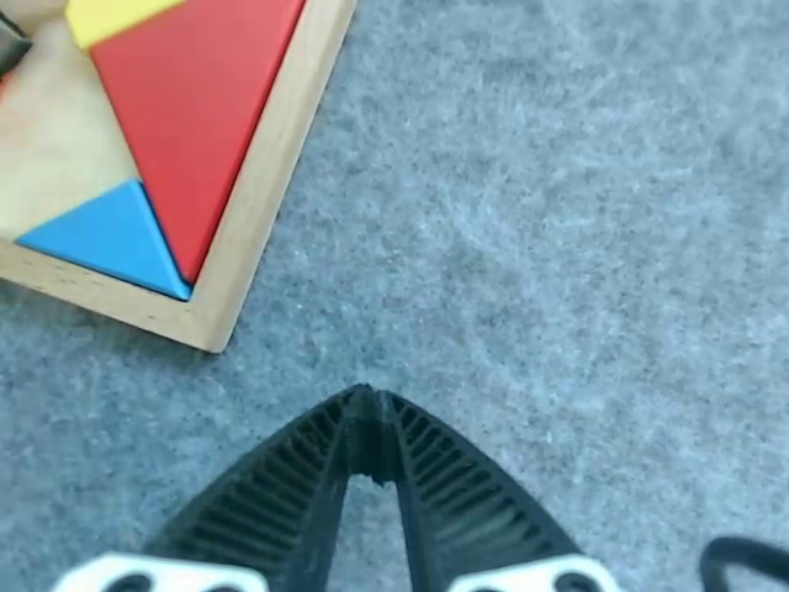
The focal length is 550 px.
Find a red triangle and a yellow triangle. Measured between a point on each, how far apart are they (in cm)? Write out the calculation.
Red triangle: pixel (188, 77), depth: about 14.1 cm
Yellow triangle: pixel (96, 21), depth: about 14.4 cm
Difference across the image: about 3.0 cm
Depth difference = 14.4 - 14.1 = 0.3 cm
Straight-line distance = sqrt(difference across the image^2 + depth difference^2) = sqrt(3.0^2 + 0.3^2) = 3.0 cm
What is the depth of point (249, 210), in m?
0.14
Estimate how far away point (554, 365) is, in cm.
13.5
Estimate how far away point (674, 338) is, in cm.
13.4
